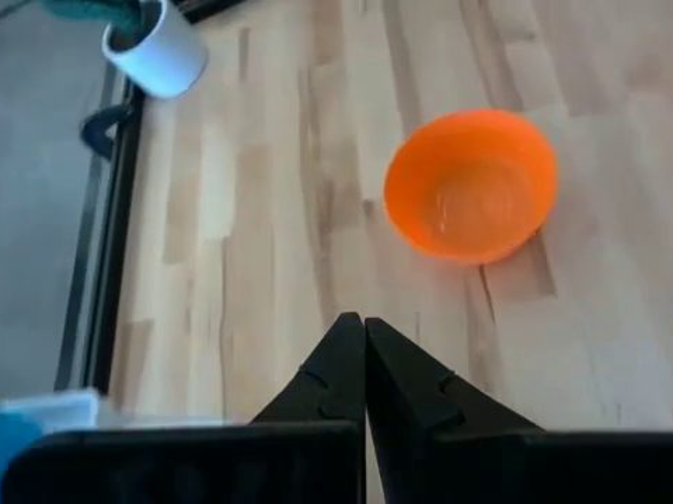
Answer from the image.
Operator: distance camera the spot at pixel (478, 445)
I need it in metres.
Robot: Roughly 0.047 metres.
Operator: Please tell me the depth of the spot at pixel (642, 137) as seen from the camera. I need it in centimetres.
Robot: Looks like 33.1 centimetres.
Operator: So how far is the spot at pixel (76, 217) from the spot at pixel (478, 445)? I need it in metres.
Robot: 2.235 metres or so.
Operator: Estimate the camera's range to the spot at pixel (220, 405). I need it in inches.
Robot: Around 15.0 inches.
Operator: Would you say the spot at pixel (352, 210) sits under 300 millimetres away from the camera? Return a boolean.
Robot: false
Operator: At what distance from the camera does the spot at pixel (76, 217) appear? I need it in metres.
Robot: Maybe 1.953 metres.
